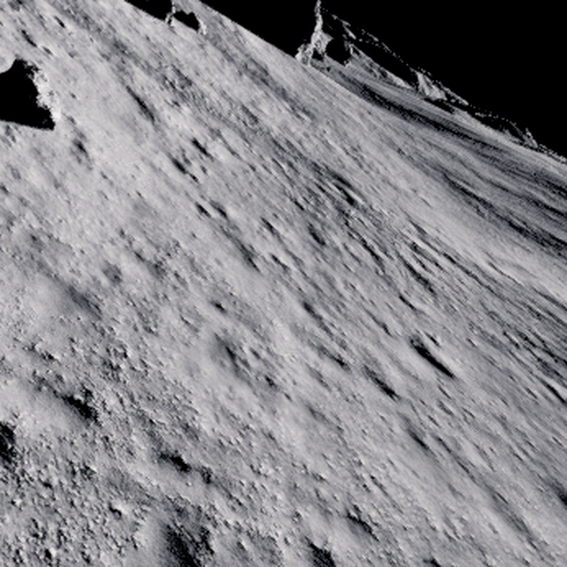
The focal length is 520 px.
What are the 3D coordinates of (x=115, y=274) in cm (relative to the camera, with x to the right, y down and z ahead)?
(-286, -10, 914)

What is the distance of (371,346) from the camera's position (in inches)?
483

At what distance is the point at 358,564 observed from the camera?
6511 millimetres

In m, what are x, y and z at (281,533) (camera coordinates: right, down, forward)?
(-0.03, 3.21, 6.32)

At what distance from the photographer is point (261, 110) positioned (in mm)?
28744

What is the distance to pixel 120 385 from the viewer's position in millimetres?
7010

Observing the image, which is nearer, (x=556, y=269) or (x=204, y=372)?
(x=204, y=372)

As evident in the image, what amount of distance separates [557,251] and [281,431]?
3769 centimetres

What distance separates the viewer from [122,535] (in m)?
5.22

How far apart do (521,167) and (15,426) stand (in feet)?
267

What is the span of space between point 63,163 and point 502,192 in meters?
47.5

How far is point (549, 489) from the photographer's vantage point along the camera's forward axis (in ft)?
35.6

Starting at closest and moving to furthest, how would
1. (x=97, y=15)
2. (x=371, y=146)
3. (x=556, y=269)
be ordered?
(x=97, y=15)
(x=556, y=269)
(x=371, y=146)

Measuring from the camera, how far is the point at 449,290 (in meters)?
19.7

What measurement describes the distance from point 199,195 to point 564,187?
71.0m

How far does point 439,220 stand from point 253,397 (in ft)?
80.4

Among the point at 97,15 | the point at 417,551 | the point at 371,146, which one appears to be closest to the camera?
the point at 417,551

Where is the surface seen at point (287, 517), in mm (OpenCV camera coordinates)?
(58, 3120, 6610)

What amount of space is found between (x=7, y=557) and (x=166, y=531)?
1.60 m

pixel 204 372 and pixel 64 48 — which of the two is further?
pixel 64 48

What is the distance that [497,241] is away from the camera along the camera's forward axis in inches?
1301

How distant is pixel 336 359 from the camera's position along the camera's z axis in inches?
429

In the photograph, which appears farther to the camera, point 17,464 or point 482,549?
point 482,549
